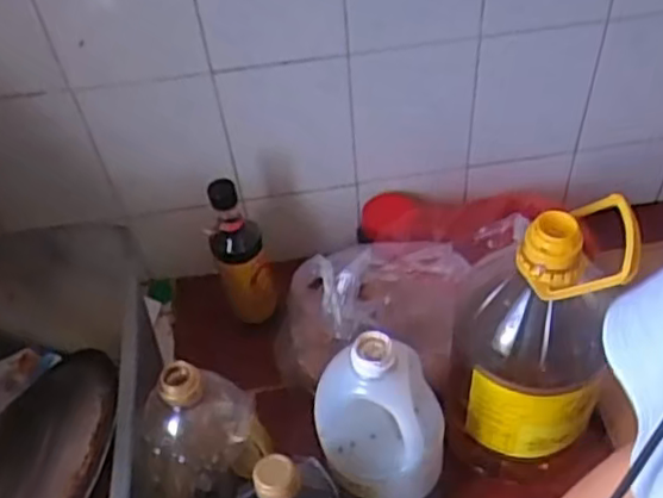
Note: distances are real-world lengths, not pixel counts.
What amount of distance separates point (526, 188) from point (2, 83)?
63.9 cm

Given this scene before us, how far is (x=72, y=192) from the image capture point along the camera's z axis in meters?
0.879

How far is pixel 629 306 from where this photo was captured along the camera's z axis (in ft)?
1.305

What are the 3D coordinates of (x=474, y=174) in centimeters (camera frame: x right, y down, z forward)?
(18.4, -9.6, 95.2)

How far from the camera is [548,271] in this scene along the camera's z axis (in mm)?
604

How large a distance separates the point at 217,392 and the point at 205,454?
2.09 inches

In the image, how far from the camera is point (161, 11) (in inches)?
29.34

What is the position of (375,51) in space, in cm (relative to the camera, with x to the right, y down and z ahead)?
(4.8, -21.4, 81.4)

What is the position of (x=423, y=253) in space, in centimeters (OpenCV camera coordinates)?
(10.8, 0.5, 86.8)

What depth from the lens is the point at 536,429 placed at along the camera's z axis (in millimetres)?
686

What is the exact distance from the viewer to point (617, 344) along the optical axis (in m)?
0.399

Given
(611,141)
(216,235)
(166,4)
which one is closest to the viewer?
(166,4)

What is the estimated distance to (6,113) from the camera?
802 millimetres

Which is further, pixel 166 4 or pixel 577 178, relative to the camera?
pixel 577 178

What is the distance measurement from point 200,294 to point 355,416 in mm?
401

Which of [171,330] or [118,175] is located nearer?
[118,175]

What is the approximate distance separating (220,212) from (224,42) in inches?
7.08

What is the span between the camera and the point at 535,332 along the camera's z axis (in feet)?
2.042

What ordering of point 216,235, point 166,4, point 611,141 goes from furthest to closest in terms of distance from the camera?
point 611,141
point 216,235
point 166,4

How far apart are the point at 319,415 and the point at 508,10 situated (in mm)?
465

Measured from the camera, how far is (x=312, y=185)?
36.81 inches

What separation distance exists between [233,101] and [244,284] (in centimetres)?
20.9

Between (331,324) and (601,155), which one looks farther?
(601,155)
